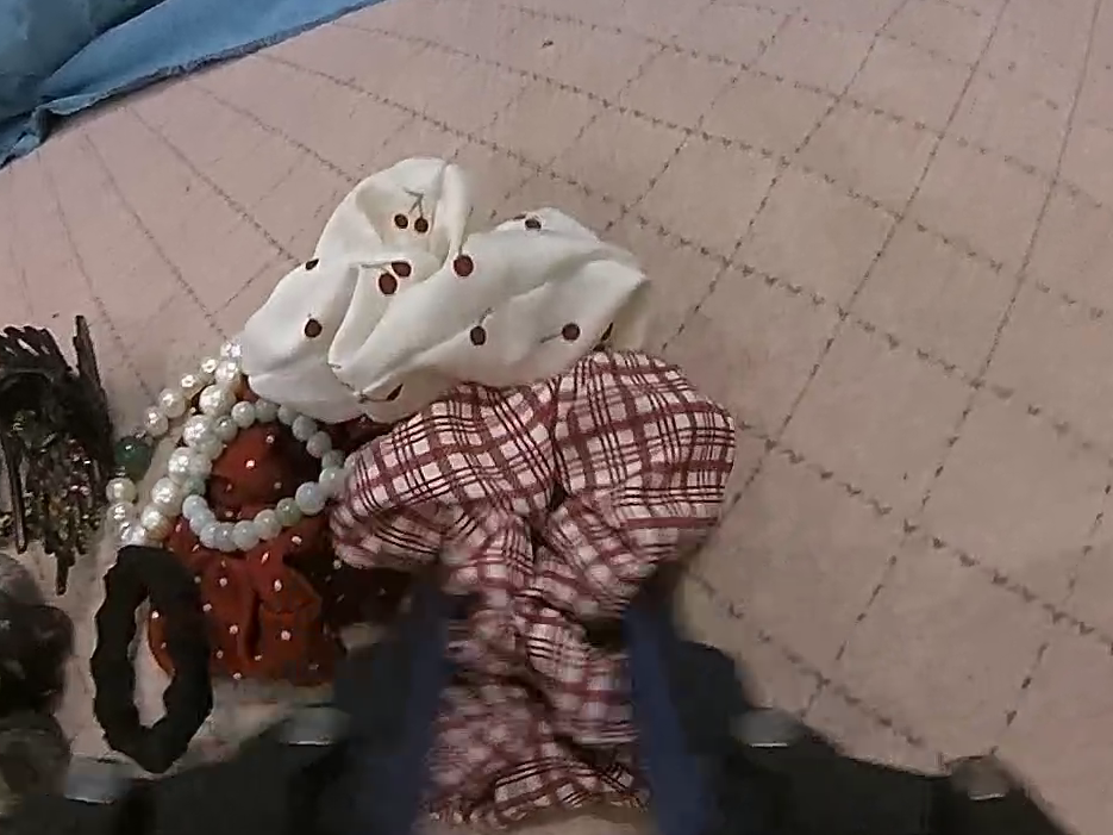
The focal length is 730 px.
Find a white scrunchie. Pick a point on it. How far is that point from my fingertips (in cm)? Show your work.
Where the fingertips would meet: pixel (538, 598), depth ≈ 12.9 cm
White scrunchie: pixel (408, 301), depth ≈ 11.4 cm
Ahead = object depth - fingertip depth = 11.4 - 12.9 = -1.5 cm
Right of the fingertips ≈ -2.1 cm
Down from the fingertips ≈ -5.1 cm
Distance = √(ahead² + right² + down²) = √((-1.5)² + (-2.1)² + (-5.1)²) = 5.7 cm
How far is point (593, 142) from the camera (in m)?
0.211
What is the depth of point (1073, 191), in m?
0.146
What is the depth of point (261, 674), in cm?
12.4
